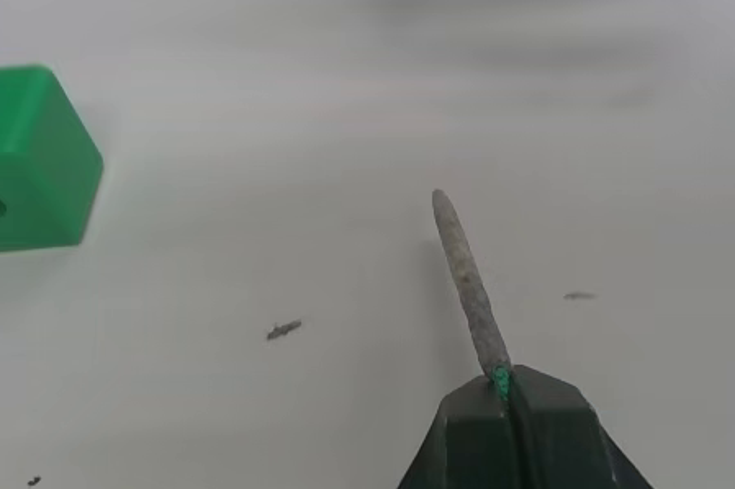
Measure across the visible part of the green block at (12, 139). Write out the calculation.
Physical size ≈ 3.9 cm
Opposite edges: (12, 69), (12, 249)
Size in the image = 249 − 69 = 180 px
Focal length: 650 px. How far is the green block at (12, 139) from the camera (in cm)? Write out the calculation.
Depth = focal length × physical size / size in the image = 650 × 3.9 / 180 = 14.1 cm
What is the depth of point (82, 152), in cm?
15.2
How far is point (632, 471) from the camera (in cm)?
7.1
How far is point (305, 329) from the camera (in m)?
0.131
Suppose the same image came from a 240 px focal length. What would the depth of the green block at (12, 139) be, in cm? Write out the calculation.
Depth = focal length × physical size / size in the image = 240 × 3.9 / 180 = 5.2 cm
